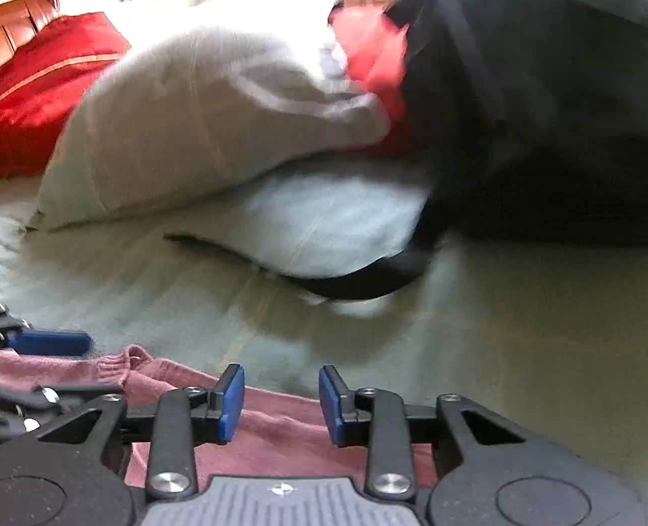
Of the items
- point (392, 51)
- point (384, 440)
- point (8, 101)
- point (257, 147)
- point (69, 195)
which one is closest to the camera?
point (384, 440)

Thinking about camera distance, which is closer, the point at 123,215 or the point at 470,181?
the point at 470,181

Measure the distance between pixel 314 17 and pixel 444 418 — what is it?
0.556 m

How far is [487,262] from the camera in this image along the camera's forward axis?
0.256 metres

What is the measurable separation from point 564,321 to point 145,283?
30.8cm

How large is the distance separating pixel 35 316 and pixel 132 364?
14.2cm

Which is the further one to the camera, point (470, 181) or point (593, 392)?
point (470, 181)

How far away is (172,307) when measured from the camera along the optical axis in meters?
0.249

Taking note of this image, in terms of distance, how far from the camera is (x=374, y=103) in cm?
29.3

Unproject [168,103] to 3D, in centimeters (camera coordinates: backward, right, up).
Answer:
(-32.0, -14.8, 15.9)

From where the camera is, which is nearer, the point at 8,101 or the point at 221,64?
the point at 221,64

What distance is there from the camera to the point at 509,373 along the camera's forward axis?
0.185m

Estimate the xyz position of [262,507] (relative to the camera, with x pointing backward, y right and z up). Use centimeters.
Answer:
(-5.0, -0.9, -3.9)

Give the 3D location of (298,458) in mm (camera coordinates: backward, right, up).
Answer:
(-154, -10, -89)

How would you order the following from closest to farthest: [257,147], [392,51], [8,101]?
[257,147] < [392,51] < [8,101]

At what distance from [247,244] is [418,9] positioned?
0.237 meters

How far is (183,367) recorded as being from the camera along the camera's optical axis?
200 mm

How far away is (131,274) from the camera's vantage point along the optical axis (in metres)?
0.285

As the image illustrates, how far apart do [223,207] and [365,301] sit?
176 millimetres

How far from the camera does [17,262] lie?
32.6cm

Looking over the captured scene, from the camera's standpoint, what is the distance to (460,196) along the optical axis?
0.250 metres

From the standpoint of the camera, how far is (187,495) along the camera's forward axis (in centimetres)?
5.1

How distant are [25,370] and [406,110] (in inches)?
13.56
